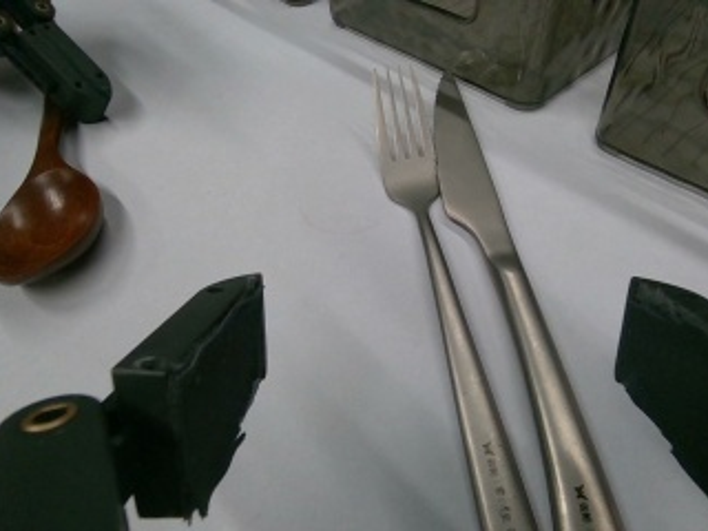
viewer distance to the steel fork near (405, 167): 0.199 m
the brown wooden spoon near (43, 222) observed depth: 0.186 m
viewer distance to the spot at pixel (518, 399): 0.132 m
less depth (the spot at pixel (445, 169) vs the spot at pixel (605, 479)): The spot at pixel (605, 479)
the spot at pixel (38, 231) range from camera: 0.184 m
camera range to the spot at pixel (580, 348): 0.138 m
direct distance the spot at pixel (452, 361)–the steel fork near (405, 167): 0.091 m
